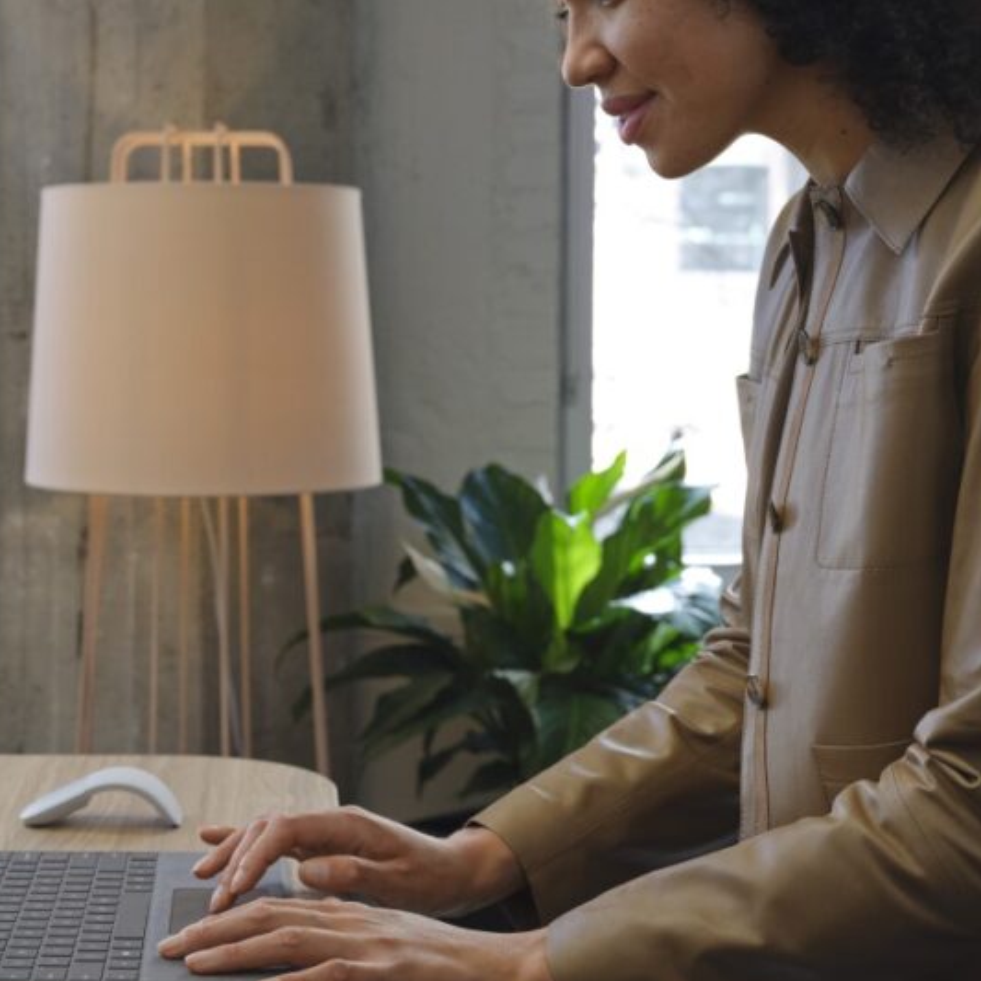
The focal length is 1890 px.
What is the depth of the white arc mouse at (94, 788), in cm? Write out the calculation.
Edge pixels: (21, 810), (183, 811)
Real span ≈ 13.4 cm
Span in pixels = √((183 − 21)² + (811 − 810)²) = 162 px
Depth = focal length × real span ÷ span in pixels = 1890 × 13.4 ÷ 162 = 156.3 cm
